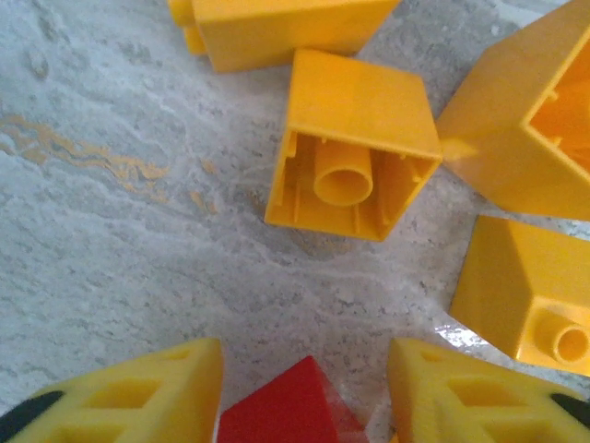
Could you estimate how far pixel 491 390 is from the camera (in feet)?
0.227

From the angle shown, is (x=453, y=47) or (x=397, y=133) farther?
(x=453, y=47)

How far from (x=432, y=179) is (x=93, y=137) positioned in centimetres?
9.2

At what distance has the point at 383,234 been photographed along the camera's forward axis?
91 millimetres

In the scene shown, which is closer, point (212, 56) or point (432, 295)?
point (212, 56)

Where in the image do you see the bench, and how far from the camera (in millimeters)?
[112, 212], 94 millimeters

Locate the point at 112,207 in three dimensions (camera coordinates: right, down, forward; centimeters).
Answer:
(-4.9, -0.4, 9.4)

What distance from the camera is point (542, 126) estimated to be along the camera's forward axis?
6.7 cm

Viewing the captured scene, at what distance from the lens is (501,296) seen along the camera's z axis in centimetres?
8.9

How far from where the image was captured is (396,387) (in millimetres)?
85

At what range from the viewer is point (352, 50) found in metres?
0.092

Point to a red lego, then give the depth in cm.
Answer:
(287, 413), 8.6 cm

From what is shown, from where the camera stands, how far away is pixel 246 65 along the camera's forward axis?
9.1 centimetres

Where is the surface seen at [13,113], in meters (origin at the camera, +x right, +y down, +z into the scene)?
(-0.071, -0.027, 0.088)

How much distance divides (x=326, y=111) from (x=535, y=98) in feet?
0.118

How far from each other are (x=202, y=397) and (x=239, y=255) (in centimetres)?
3.6

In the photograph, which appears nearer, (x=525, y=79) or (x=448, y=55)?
(x=525, y=79)

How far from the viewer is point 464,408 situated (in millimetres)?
59

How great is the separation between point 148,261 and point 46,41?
0.059m
